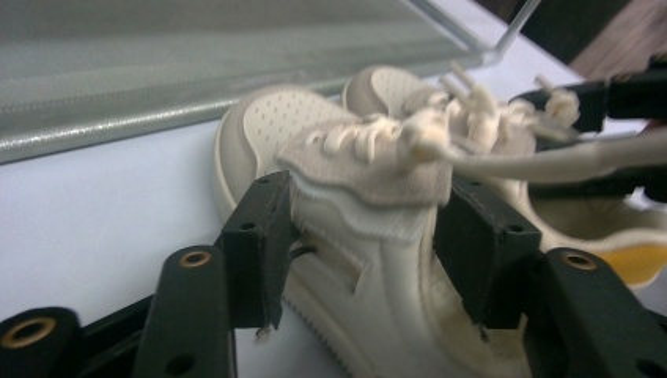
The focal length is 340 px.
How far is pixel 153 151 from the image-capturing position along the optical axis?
0.155m

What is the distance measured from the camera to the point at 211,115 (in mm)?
177

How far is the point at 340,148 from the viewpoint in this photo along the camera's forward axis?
97 mm

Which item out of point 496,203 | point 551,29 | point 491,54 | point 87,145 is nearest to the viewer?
point 496,203

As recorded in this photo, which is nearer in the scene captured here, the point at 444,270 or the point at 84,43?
the point at 444,270

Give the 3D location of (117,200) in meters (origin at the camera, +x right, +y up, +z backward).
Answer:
(-0.086, -0.005, -0.135)

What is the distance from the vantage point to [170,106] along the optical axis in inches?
6.66

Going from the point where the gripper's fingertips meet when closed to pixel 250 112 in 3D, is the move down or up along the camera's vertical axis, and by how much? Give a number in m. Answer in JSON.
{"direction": "up", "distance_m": 0.038}

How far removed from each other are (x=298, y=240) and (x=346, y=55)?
194 mm

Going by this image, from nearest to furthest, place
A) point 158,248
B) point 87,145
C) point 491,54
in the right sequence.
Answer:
point 158,248 → point 87,145 → point 491,54

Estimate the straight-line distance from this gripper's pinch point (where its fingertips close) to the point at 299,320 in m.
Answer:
0.048

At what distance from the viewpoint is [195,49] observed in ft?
0.679

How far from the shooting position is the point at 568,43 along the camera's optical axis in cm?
110.7

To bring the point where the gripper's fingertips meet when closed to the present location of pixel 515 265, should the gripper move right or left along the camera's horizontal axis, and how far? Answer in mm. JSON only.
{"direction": "right", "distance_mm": 29}

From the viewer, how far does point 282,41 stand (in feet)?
0.791

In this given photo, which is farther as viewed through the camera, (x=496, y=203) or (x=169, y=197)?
(x=169, y=197)

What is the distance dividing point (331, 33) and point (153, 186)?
0.189m

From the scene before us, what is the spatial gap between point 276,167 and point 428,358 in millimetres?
71

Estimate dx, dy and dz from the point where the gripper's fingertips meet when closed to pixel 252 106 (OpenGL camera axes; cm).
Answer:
(-4.3, 4.1, -2.6)

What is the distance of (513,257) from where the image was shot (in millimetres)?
71

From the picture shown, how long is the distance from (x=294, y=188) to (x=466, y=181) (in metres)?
0.046

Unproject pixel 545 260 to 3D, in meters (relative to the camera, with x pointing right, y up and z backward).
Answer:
(0.043, -0.014, -0.069)

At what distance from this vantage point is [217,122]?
179mm

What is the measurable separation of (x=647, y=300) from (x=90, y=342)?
0.822 ft

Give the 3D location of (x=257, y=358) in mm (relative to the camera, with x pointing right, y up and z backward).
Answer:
(-26, -57, -114)

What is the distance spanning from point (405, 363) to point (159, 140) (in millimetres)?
140

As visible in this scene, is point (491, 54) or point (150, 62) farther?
point (491, 54)
